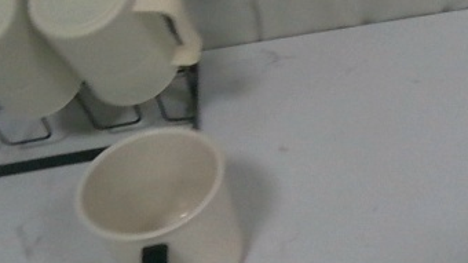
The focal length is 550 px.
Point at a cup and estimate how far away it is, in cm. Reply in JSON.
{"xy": [152, 196], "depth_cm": 41.4}
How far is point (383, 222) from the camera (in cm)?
40.8
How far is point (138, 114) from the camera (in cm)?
49.8
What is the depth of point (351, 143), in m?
0.471
